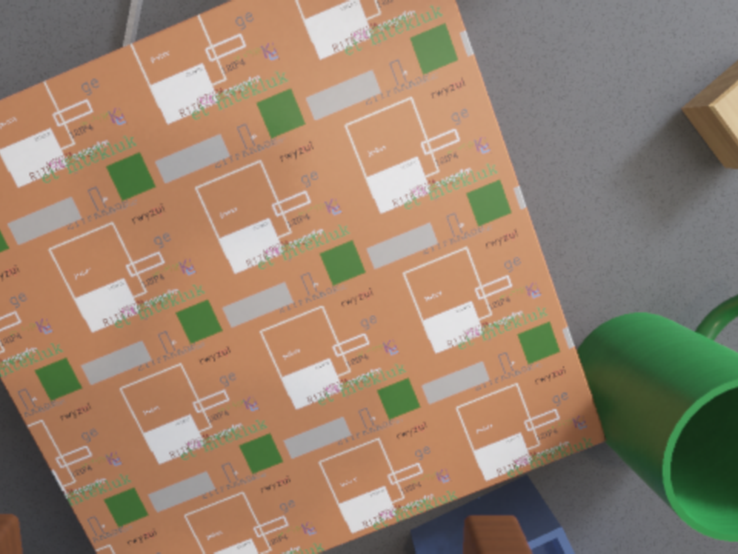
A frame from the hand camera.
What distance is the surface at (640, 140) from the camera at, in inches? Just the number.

13.3

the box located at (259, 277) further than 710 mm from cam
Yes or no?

No.

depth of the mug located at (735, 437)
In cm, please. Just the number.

32.6

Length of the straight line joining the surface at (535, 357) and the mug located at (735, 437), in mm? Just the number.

109

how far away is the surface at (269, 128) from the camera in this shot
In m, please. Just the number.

0.277

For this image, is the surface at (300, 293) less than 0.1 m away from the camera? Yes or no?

No.

